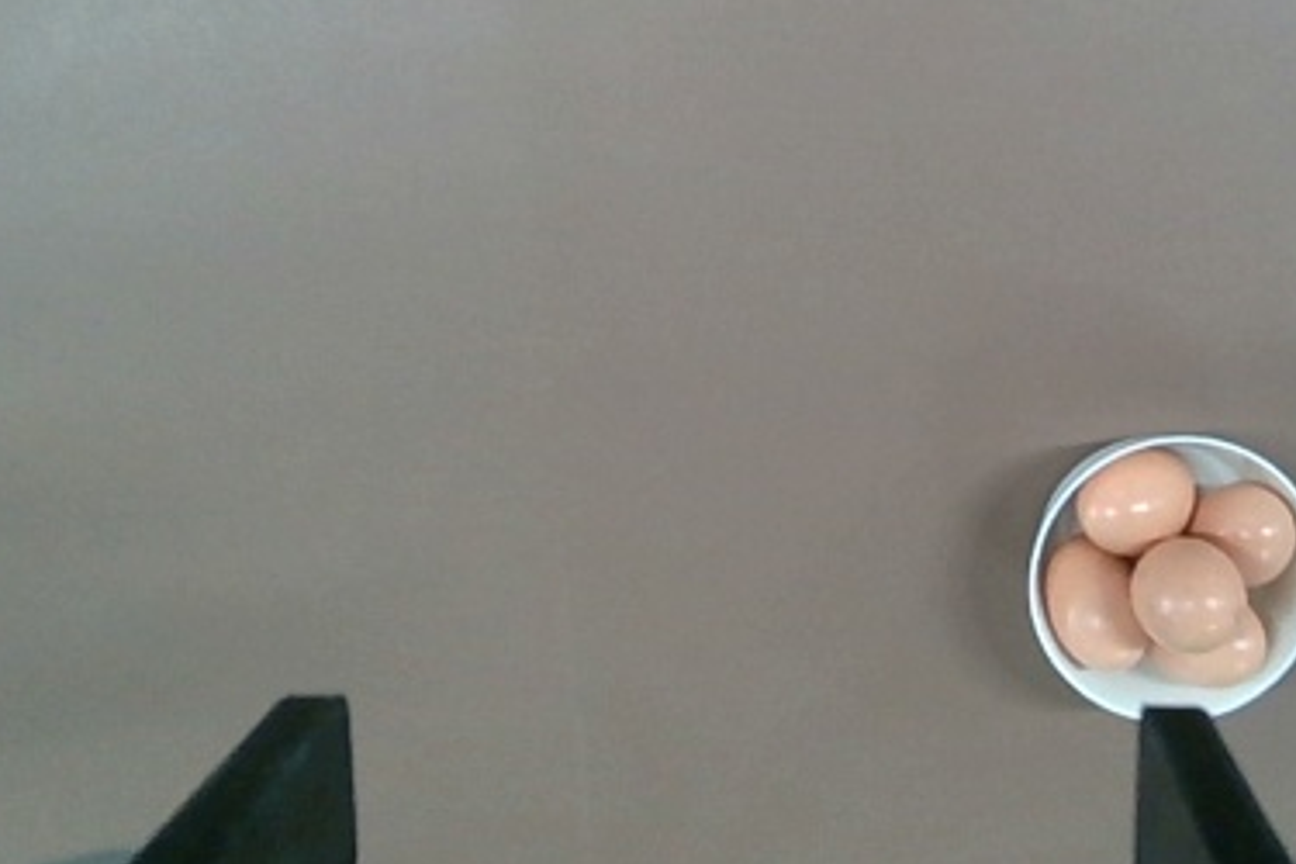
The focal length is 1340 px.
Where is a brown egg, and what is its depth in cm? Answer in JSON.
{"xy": [1086, 585], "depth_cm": 53.3}
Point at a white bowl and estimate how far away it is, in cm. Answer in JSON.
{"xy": [1294, 596], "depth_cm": 54.6}
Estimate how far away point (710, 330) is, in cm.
55.8
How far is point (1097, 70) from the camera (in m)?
0.550
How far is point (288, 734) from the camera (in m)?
0.136
